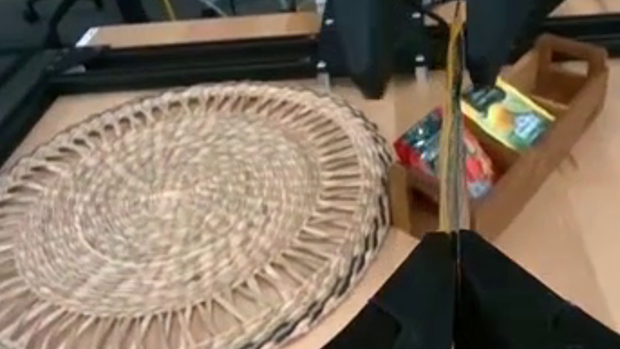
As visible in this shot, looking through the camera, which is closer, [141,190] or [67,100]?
[141,190]

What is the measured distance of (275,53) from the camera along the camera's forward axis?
2.272 ft

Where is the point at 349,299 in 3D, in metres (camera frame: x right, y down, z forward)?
(0.029, 0.088, 0.418)

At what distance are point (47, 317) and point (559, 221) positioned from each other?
382mm

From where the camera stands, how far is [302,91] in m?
0.633

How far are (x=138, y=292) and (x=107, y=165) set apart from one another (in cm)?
17.3

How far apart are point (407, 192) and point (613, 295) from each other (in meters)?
0.160

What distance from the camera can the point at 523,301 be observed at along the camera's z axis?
0.073m

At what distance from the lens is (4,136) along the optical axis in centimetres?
63.4

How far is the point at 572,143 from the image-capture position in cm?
49.5

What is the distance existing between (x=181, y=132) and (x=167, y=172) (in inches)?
2.47

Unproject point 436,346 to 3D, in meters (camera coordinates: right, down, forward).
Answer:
(0.014, 0.019, 0.064)

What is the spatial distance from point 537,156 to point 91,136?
0.438 m

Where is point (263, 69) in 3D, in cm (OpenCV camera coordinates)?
(-5.1, -11.9, 67.4)

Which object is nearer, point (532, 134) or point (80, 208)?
point (532, 134)

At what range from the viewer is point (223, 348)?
0.401 metres

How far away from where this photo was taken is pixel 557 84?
1.763ft

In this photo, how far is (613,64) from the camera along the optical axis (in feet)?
1.937

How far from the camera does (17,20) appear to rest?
10.365 feet

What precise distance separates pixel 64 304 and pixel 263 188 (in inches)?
6.75

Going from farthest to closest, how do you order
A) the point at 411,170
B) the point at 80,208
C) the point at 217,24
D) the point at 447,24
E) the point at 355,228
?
the point at 217,24
the point at 447,24
the point at 80,208
the point at 355,228
the point at 411,170

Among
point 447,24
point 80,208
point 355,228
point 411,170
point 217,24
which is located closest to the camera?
point 411,170

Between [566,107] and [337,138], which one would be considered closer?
[566,107]
